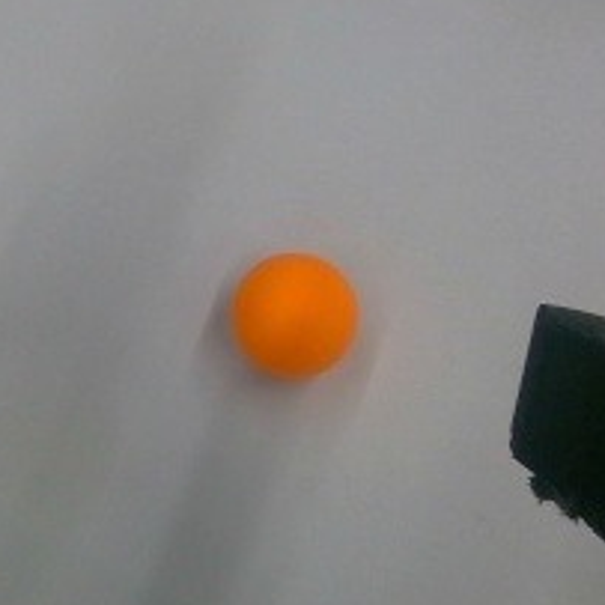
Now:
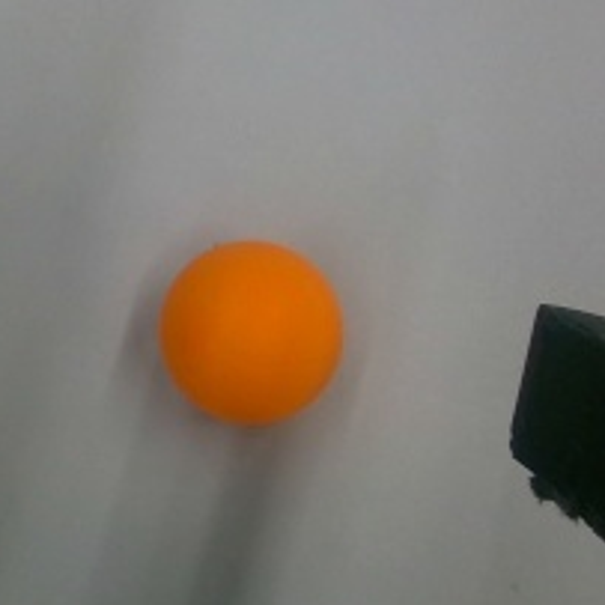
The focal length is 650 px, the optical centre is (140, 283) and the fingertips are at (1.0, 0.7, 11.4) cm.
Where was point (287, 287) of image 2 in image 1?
[320, 285]
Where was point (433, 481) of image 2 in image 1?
[442, 462]
